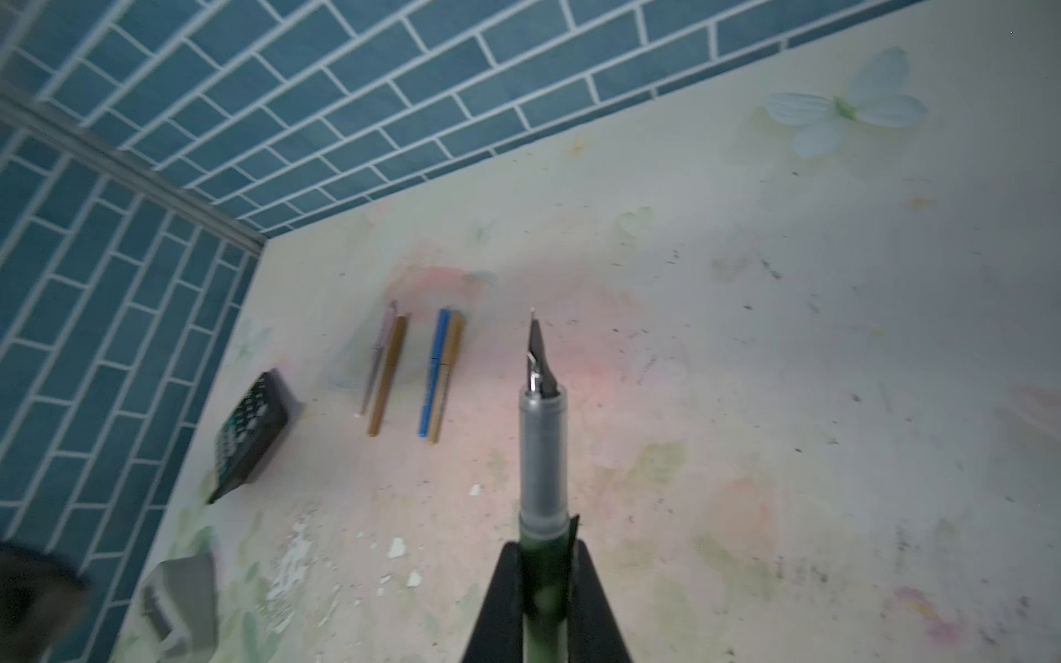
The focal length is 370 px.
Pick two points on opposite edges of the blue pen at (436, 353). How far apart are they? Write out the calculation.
Real span ≈ 13.6 cm
Edges: (420, 436), (445, 308)
Span in pixels = sqrt((445 - 420)^2 + (436 - 308)^2) = 130 px
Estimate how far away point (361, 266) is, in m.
0.561
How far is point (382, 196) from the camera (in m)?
0.620
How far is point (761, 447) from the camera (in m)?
0.265
